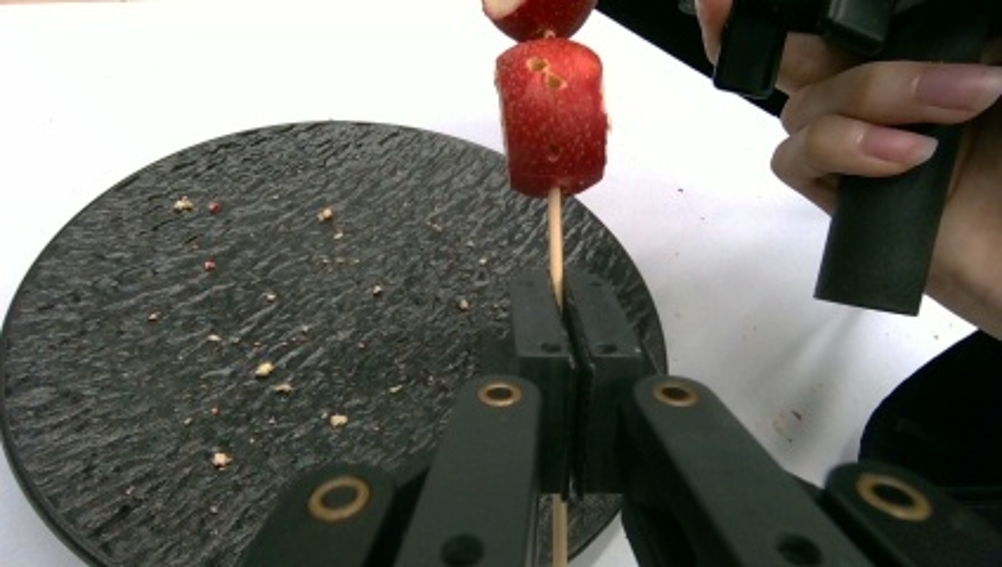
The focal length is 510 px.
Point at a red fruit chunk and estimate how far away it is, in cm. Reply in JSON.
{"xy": [547, 76], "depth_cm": 9.1}
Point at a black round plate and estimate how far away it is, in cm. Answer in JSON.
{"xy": [197, 282], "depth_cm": 17.5}
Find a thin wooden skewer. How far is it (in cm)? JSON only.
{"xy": [558, 287], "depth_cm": 10.4}
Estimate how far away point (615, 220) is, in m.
0.278
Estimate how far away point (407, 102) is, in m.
0.312
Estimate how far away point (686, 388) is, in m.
0.072
